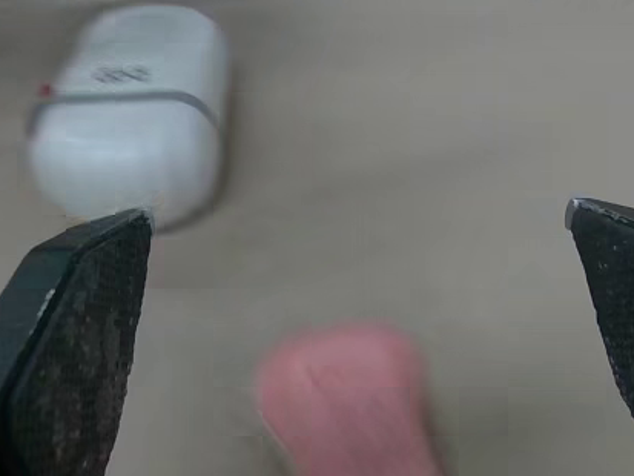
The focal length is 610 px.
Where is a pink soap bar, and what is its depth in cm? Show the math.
Location: (340, 392)
Endpoints: (292, 463), (423, 424)
Apparent size = √((423 - 292)² + (463 - 424)²) = 137 px
Real size ≈ 3.5 cm
Distance from the camera = focal length · real size / apparent size = 610 · 3.5 / 137 = 15.6 cm
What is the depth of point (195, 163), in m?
0.219
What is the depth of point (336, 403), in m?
0.165
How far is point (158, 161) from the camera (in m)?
0.210
